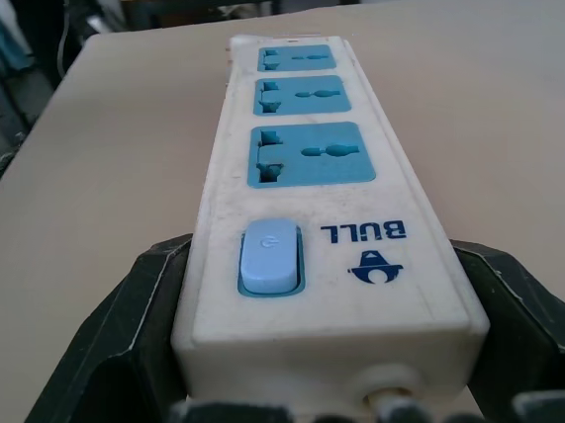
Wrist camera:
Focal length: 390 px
Looking at this photo, what's the depth of point column 451, row 282? (in m)
0.07 m
what is distance between the power strip at column 309, row 170 and point column 412, row 356
(in m)
0.05 m
Hey, which is nearer the camera, point column 262, row 372 or the power strip at column 309, row 170?
Point column 262, row 372
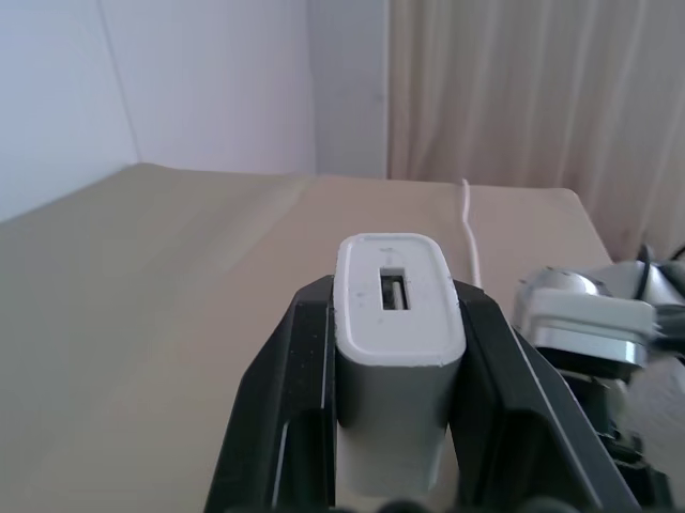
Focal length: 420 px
Looking at this photo, what's the depth of the charger at column 398, row 322? (in m)
0.07 m
what is distance between point column 531, row 301 and point column 492, row 358
(in m)
0.14 m
Hey, which is nearer the camera, point column 531, row 301 or point column 402, row 297?
Point column 402, row 297
